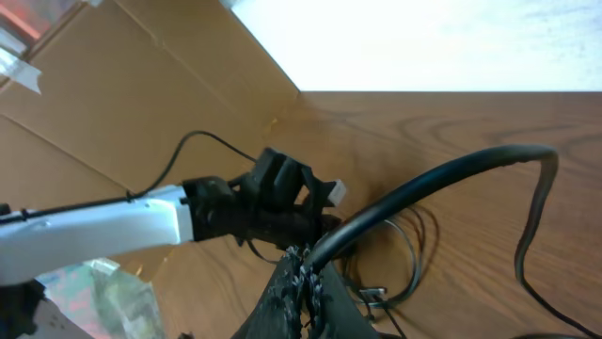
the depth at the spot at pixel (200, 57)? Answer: I'd say 89.6 cm.
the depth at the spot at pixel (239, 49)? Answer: I'd say 94.8 cm.
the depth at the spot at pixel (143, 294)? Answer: I'd say 98.9 cm.
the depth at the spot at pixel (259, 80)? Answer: I'd say 100.9 cm.
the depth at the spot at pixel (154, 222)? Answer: I'd say 33.2 cm.
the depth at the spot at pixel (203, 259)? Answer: I'd say 83.9 cm.
